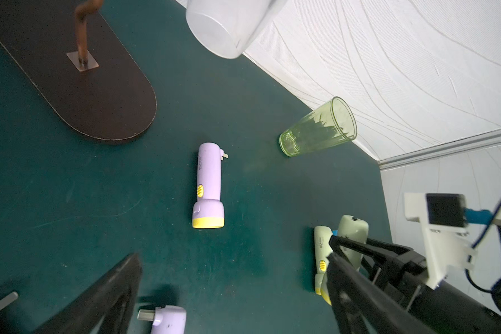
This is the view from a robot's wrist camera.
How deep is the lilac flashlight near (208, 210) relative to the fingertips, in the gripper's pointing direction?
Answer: 0.139 m.
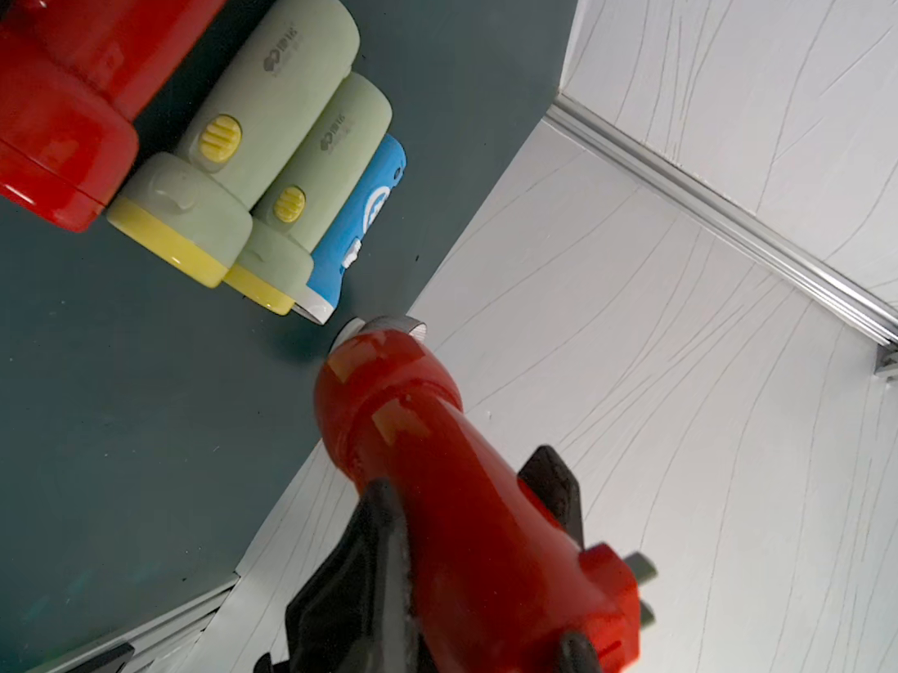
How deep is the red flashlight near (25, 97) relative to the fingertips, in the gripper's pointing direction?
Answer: 0.082 m.
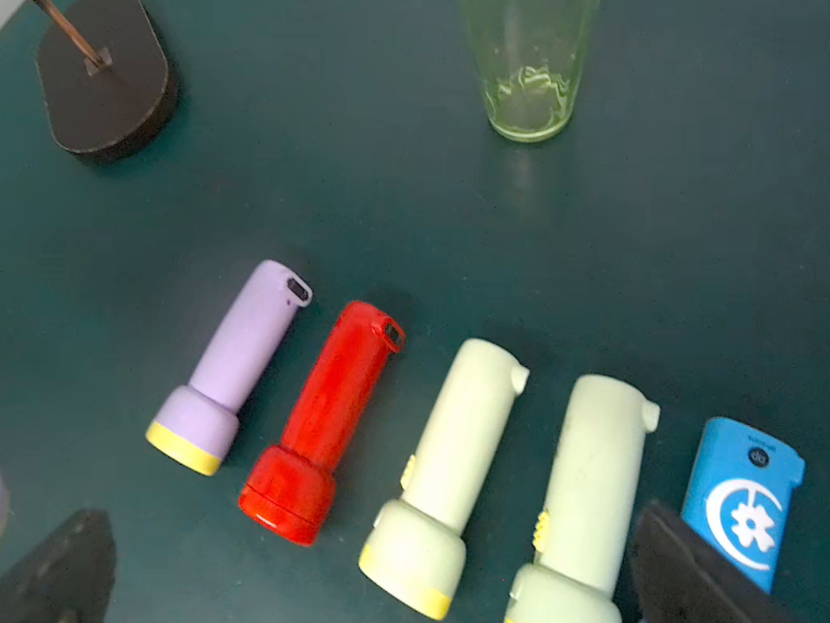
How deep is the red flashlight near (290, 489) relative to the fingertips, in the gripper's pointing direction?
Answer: 0.129 m.
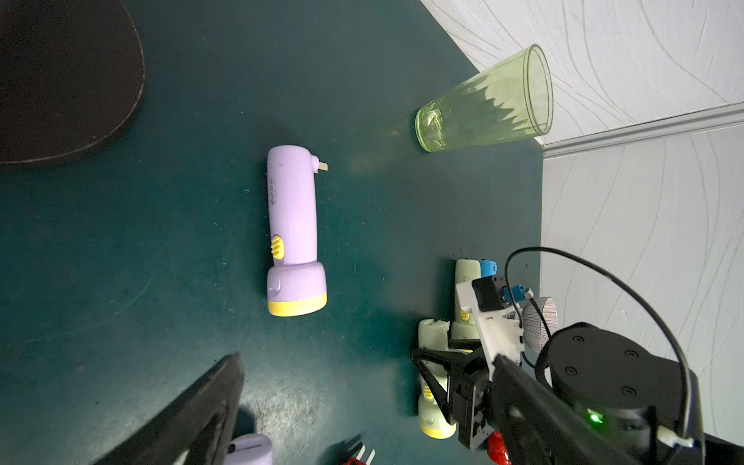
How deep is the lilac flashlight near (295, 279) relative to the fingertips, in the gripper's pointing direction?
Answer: 0.091 m.
